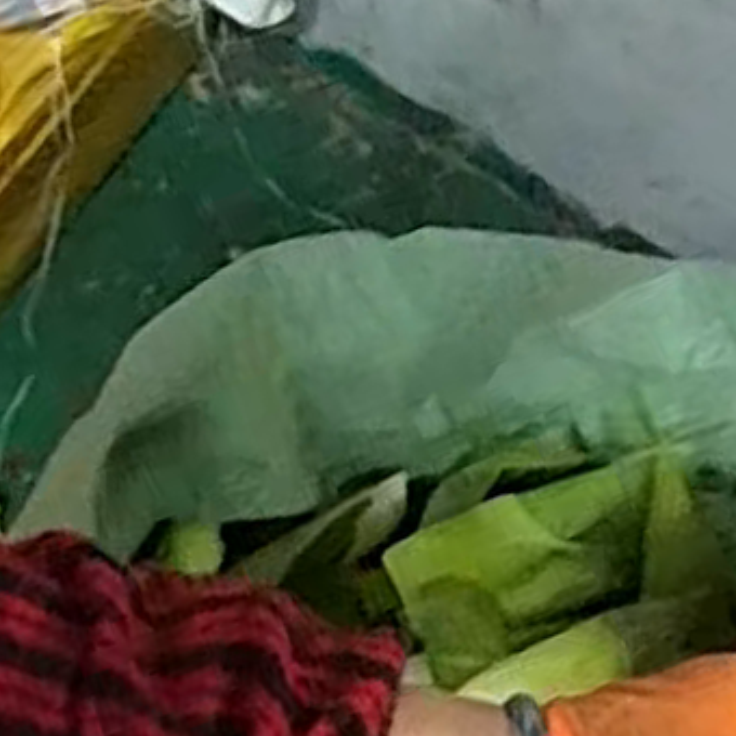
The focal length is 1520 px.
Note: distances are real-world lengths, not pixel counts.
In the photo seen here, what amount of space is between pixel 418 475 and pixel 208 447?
0.427 ft

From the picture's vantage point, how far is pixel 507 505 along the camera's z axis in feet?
2.867

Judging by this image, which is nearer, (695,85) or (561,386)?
(561,386)

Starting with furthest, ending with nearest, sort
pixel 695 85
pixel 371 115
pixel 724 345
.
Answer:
pixel 371 115 > pixel 695 85 > pixel 724 345

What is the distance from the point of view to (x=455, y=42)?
4.664ft

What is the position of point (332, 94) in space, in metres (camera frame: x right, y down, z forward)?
(-0.038, -0.293, 1.618)

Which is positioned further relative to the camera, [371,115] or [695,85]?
[371,115]

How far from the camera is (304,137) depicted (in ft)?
5.247

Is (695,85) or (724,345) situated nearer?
(724,345)

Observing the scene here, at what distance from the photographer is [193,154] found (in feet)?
5.173

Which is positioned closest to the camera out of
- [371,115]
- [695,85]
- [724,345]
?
[724,345]

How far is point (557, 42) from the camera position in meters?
1.360

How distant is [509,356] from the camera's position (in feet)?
2.801

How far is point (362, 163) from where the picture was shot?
154.2cm

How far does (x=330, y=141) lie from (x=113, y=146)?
8.67 inches

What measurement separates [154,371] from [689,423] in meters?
0.306

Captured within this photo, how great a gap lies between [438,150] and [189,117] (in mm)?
263

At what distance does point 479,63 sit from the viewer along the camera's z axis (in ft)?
4.694

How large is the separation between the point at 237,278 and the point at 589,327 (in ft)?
0.678

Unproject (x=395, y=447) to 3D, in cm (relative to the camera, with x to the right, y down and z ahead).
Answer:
(1.5, 4.5, 89.1)

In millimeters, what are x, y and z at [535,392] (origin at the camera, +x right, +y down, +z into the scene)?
(93, 13, 862)

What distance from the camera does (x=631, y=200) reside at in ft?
4.716

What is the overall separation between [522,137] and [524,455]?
0.650 m
